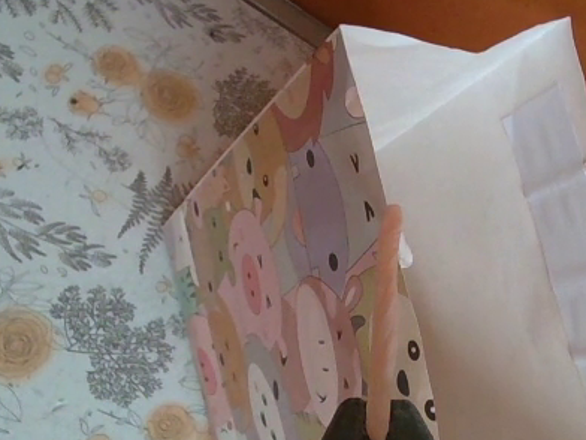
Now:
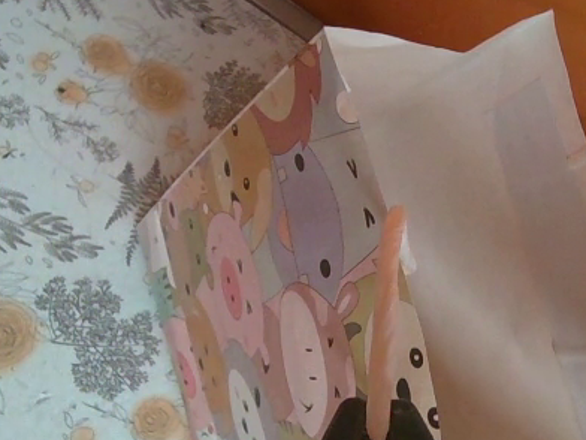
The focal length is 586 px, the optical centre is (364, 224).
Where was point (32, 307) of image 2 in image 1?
[47, 316]
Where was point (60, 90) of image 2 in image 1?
[73, 101]
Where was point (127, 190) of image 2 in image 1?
[139, 199]
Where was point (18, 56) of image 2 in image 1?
[31, 68]
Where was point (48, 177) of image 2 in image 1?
[62, 187]
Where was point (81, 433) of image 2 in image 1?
out of view
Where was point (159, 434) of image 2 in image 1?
out of view
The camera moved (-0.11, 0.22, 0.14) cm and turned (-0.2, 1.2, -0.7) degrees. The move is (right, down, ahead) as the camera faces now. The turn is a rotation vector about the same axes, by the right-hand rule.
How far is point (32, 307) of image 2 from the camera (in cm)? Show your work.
In image 1: (47, 316)
Lens distortion: small
With the camera's turn undone = (47, 316) rotated by (0.2, -1.2, 0.7) degrees = (30, 311)
Parallax in y = 311 - 307 = 4 px, too small to triangulate
Depth: about 34.9 cm
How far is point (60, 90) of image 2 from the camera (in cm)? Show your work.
In image 1: (73, 101)
Lens distortion: small
With the camera's turn undone = (73, 101) rotated by (0.2, -1.2, 0.7) degrees = (59, 94)
Parallax in y = 94 - 90 = 4 px, too small to triangulate
Depth: about 38.7 cm
